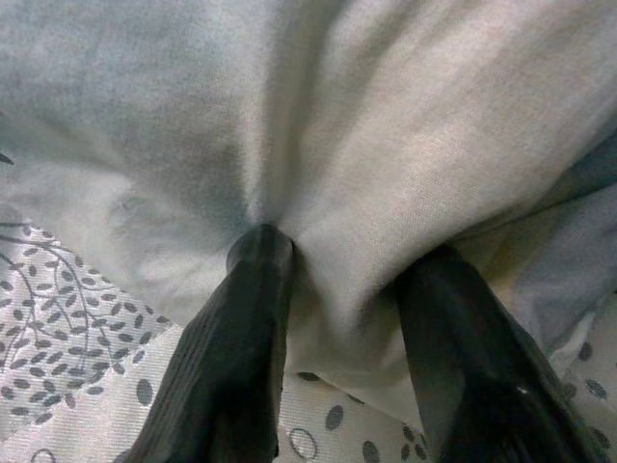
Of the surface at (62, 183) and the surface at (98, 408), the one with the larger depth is the surface at (98, 408).
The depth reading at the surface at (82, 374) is 134mm.
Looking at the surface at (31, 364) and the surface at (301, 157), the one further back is the surface at (31, 364).
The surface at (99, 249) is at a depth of 123mm.
